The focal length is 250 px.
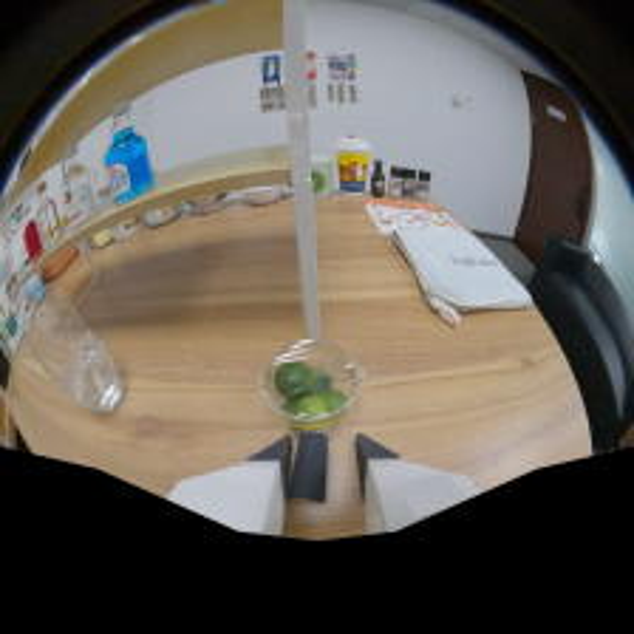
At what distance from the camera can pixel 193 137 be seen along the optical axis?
1340mm

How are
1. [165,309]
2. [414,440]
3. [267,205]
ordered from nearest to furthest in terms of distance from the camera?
[414,440] → [165,309] → [267,205]

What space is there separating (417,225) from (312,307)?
0.352 meters

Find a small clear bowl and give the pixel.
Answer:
(312, 386)

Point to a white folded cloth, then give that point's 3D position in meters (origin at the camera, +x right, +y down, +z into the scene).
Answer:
(459, 275), at (0.184, -0.055, 0.278)

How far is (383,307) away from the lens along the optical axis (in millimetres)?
270

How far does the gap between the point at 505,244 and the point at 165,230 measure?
114.08 inches

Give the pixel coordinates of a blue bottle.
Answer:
(128,159)

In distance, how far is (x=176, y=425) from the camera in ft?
0.571

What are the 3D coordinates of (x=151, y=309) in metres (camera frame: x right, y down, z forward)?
(-0.225, -0.012, 0.281)

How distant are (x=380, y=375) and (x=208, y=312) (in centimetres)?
20.4

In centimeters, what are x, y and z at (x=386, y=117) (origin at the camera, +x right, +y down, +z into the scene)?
(52.4, -152.8, 133.6)

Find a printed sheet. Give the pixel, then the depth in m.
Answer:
(403,216), 0.461 m

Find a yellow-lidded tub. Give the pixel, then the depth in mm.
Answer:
(352, 165), 478 mm

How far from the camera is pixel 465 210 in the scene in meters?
1.888

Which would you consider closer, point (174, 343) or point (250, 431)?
point (250, 431)

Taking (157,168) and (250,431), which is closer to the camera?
(250,431)

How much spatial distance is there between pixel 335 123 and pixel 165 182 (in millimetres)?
1830

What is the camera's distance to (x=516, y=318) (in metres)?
0.250

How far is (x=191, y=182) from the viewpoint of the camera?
12.7 centimetres

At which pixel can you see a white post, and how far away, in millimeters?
(304, 185), 127 millimeters

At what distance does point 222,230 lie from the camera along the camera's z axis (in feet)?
1.438

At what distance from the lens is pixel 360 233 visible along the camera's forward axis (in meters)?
0.401
